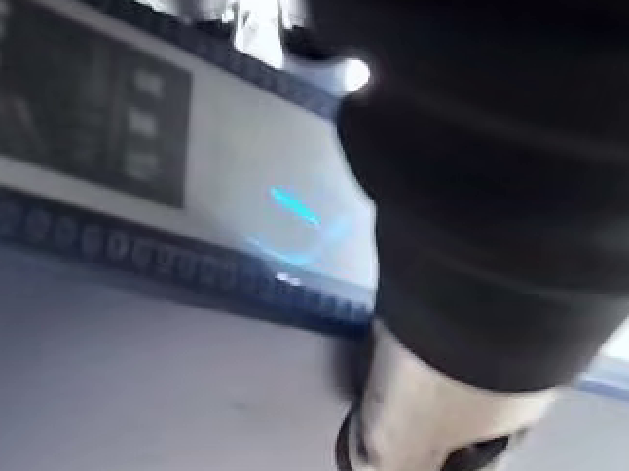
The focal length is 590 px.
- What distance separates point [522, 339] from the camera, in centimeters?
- Around 7.2cm
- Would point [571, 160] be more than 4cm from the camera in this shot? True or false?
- True
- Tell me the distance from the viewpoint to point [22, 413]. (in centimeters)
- Around 8.9cm
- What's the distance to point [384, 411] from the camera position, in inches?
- Around 3.5in
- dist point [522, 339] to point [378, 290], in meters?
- Around 0.019m
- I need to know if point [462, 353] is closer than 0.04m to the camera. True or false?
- False
